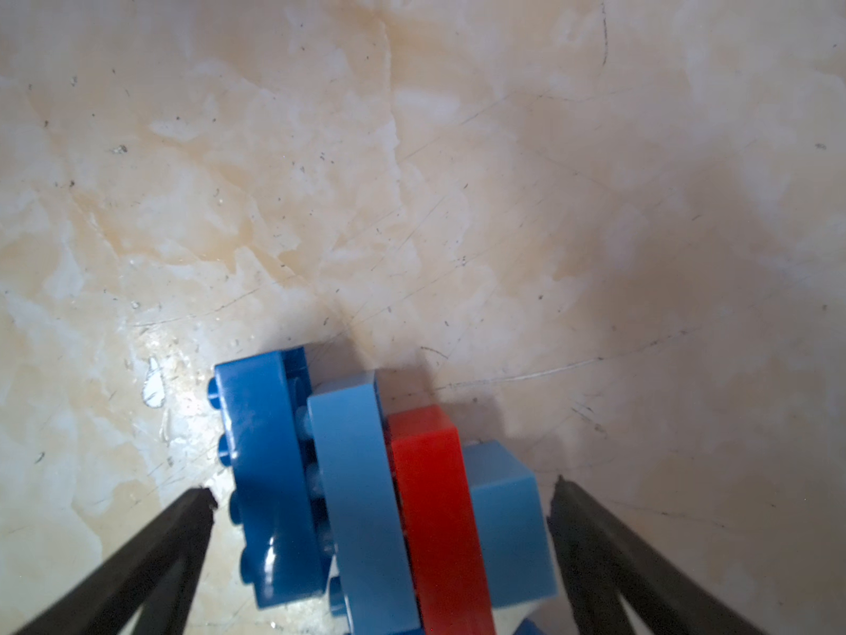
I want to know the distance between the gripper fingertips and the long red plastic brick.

0.017 m

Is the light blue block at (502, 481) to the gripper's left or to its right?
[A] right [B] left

A

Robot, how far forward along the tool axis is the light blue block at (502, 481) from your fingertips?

0.008 m

